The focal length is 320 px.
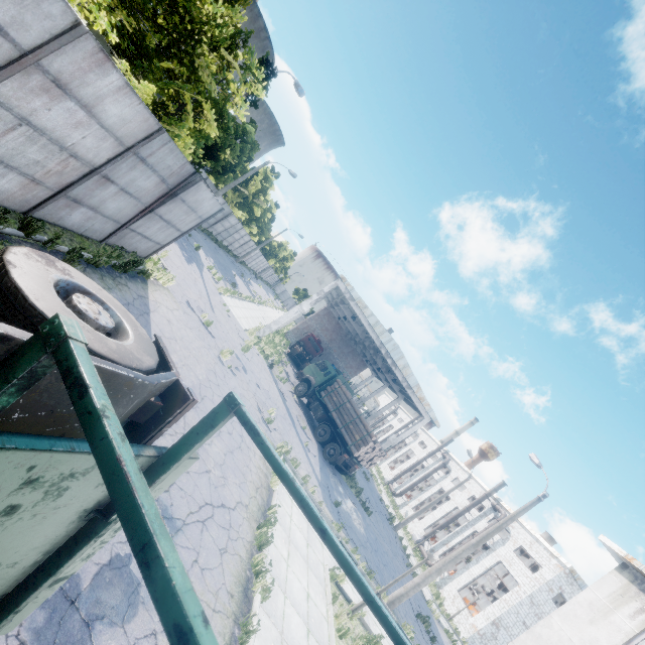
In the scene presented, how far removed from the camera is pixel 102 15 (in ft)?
24.7

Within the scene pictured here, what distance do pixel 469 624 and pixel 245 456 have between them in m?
32.1

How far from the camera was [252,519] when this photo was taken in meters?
8.52

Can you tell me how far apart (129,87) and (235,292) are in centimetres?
2153

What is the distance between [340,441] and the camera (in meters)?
21.7

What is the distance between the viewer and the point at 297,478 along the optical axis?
13.8m

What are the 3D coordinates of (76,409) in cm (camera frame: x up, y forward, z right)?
(-29, 106, -81)

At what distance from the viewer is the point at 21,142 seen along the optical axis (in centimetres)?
589

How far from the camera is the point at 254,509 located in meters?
8.94

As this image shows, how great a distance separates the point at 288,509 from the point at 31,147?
38.5ft

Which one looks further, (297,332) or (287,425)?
(297,332)

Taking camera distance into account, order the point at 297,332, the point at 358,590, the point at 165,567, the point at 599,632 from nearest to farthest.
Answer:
the point at 165,567 < the point at 358,590 < the point at 599,632 < the point at 297,332

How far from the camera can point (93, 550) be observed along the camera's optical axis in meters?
2.70

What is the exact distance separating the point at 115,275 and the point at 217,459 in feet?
20.4

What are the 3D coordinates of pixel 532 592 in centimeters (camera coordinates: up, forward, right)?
(-2304, 2756, 1796)

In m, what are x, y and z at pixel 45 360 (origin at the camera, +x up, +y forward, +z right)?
(-0.14, 1.20, -1.03)

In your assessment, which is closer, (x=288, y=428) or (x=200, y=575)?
(x=200, y=575)

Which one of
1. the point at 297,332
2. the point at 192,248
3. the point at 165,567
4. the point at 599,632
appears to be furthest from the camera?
the point at 297,332

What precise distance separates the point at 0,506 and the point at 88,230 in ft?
32.1

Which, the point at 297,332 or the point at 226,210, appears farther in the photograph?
the point at 297,332

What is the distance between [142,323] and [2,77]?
6010 mm

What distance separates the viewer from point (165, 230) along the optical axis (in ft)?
39.0

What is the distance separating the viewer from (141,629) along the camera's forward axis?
430 centimetres
